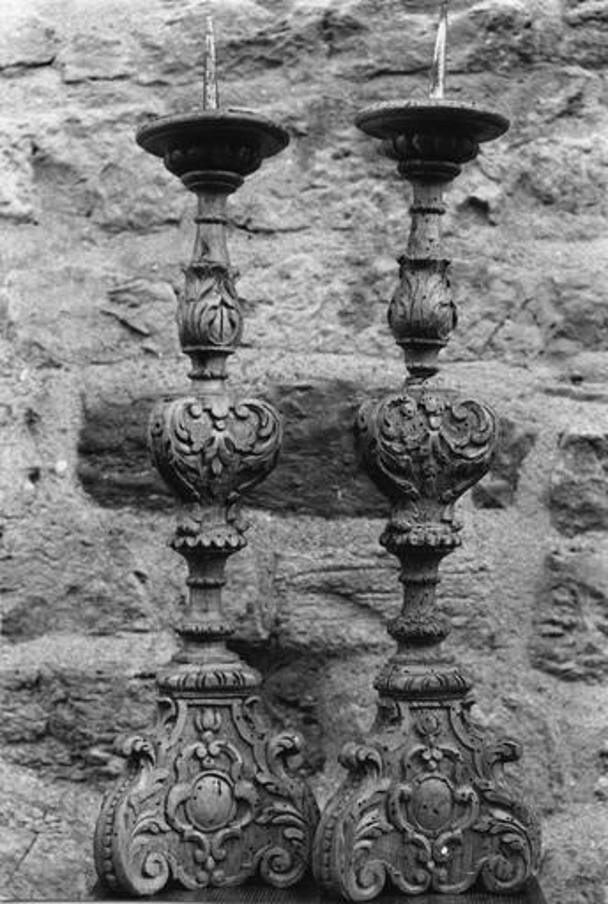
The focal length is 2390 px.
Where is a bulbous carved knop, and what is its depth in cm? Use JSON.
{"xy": [426, 445], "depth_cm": 199.4}
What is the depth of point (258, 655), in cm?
229.5
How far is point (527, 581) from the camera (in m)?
2.294
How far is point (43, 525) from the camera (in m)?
2.310
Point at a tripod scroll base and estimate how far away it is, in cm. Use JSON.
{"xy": [205, 793], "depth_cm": 197.6}
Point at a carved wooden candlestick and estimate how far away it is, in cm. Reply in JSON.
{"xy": [426, 467], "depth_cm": 199.7}
